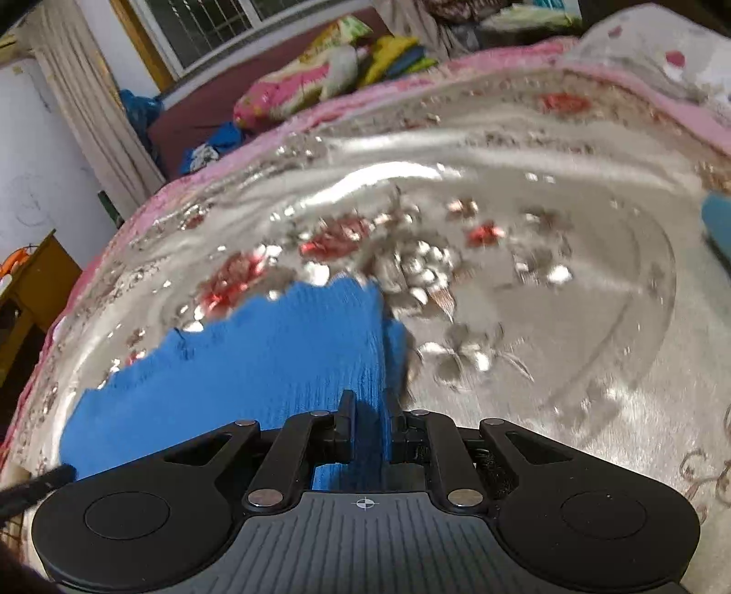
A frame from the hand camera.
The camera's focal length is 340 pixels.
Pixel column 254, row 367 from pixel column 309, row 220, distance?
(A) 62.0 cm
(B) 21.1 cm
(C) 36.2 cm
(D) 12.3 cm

B

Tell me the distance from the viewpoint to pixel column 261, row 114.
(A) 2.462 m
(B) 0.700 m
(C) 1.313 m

C

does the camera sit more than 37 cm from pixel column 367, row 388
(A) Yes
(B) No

B

